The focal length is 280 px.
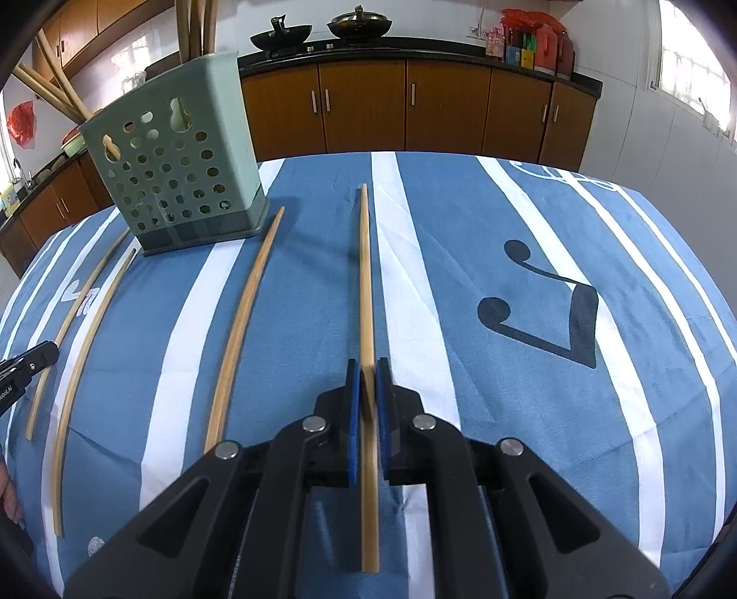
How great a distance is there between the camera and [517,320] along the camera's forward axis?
0.148 metres

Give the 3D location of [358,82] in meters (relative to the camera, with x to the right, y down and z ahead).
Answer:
(-0.037, -0.953, 0.969)

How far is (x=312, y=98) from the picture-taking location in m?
1.006

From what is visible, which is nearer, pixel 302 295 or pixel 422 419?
pixel 422 419

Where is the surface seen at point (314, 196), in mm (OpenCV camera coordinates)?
(-47, -94, 241)

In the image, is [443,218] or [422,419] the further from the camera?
[443,218]

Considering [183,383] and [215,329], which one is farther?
[215,329]

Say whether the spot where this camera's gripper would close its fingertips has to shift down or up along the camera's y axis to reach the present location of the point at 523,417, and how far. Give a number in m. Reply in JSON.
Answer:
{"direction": "down", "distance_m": 0.019}

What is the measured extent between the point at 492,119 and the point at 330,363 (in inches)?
59.46

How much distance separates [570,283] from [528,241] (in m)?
0.050

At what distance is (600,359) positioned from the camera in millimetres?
126

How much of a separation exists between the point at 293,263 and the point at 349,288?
45mm

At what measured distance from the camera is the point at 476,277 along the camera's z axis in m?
0.172

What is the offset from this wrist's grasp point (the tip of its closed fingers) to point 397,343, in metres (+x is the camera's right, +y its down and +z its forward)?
(0.014, -0.015, 0.013)

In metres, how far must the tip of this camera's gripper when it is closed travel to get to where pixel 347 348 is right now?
0.021

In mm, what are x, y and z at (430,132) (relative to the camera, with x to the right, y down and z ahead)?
(311, -822, 1181)

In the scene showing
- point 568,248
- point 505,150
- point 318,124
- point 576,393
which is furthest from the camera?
point 505,150

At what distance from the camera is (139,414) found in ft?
0.370

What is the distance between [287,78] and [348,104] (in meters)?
0.305

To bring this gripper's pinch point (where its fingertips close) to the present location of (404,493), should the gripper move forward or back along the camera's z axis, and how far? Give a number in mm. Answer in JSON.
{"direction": "back", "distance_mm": 34}

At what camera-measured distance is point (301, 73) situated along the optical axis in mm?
899

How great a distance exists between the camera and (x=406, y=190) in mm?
245

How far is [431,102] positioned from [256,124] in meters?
0.816

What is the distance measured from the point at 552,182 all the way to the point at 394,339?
1.014ft

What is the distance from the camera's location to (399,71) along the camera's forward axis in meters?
0.935

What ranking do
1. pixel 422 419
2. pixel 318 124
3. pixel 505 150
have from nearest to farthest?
pixel 422 419 → pixel 318 124 → pixel 505 150

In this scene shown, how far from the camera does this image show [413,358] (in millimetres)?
137
